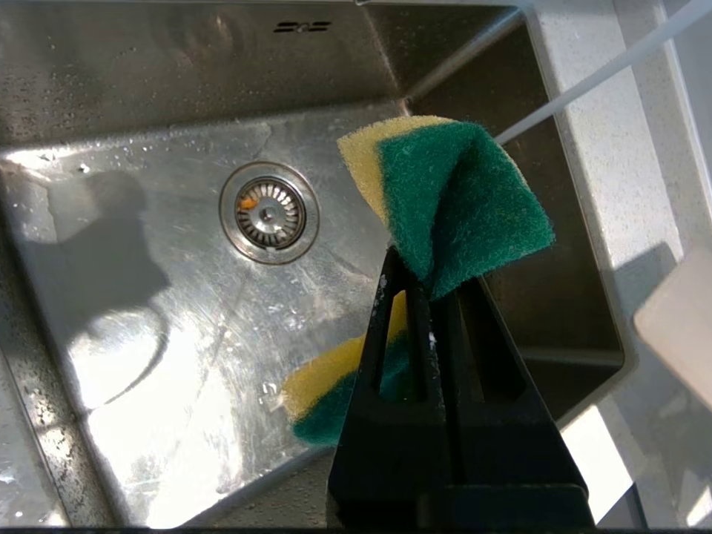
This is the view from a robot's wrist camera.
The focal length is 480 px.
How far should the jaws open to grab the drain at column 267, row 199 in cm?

Roughly 11.3 centimetres.

